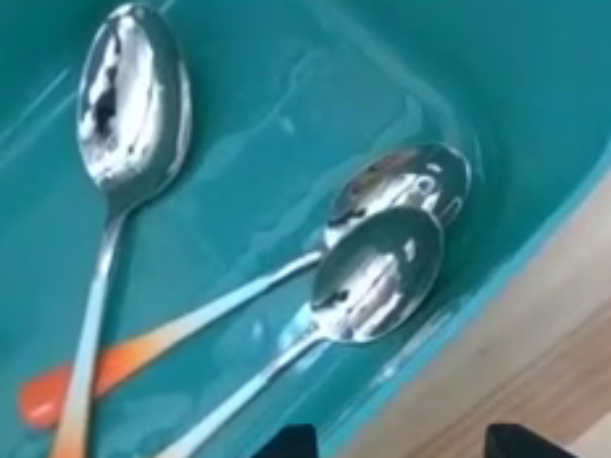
So how much further back is the point at x=393, y=156 than the point at x=370, y=401, then, in centimetres?
Answer: Roughly 11 cm
Range to the point at x=291, y=322, in centimetres?
Answer: Roughly 29 cm
Depth estimate for the teal bin @ x=580, y=48, please. Give it in centimetres.
Answer: Roughly 20 cm
depth of the point at x=533, y=172
Give it in centimetres.
Answer: Roughly 25 cm
For this image, determine the depth of the point at x=291, y=90. Give it in centimetres.
Answer: Roughly 31 cm
Can you tell how far the point at x=570, y=382 is from the camera, in centimetres?
Answer: Roughly 28 cm
